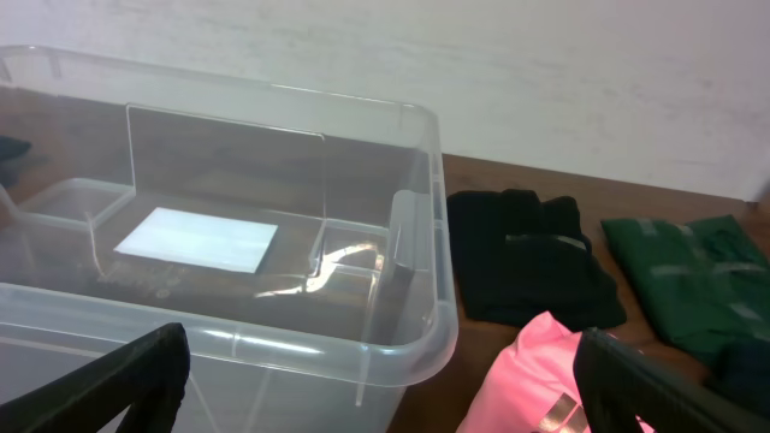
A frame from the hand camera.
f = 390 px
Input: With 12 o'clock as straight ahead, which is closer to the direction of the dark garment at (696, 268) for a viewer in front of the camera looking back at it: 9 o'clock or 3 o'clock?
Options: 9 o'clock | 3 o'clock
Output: 9 o'clock
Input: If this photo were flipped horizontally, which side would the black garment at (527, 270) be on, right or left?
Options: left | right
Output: left
